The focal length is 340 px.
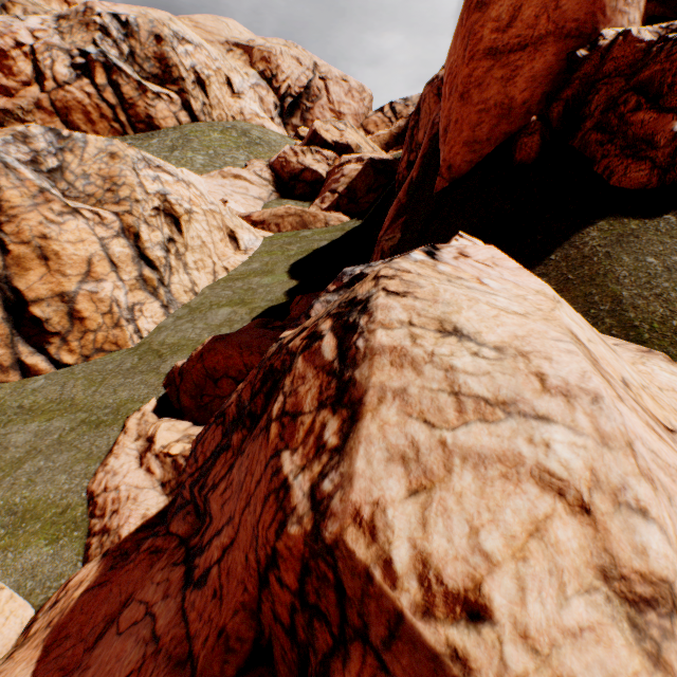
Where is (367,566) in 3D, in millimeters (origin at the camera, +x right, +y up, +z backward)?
(135, -1059, -1572)

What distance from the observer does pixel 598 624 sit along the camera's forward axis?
1387 mm

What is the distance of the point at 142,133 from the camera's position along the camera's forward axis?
4528 centimetres

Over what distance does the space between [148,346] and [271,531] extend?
12.2m

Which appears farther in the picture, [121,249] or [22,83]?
[22,83]

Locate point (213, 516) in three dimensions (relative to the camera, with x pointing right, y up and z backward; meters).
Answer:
(-1.33, -1.89, -3.59)

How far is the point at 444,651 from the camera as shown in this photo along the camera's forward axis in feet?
4.43

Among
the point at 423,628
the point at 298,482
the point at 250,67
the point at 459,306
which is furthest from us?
the point at 250,67

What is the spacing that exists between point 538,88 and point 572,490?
8732mm

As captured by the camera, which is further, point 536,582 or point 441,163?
point 441,163

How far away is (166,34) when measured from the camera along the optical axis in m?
45.3

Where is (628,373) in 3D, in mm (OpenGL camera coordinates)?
(2351, -287, -2740)

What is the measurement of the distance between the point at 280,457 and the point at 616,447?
6.19ft

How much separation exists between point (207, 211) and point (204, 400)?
11609 millimetres

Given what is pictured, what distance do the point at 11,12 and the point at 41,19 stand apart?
550 inches

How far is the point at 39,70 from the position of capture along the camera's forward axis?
39.7m

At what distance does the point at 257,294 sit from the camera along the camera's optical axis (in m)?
14.8

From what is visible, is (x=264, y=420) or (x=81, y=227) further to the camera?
(x=81, y=227)

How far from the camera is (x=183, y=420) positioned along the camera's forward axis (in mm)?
8812

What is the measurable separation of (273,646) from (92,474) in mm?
7938

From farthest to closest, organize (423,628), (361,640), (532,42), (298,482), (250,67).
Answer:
(250,67) → (532,42) → (298,482) → (361,640) → (423,628)

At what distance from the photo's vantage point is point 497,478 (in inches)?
65.8

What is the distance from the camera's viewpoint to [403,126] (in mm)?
49688
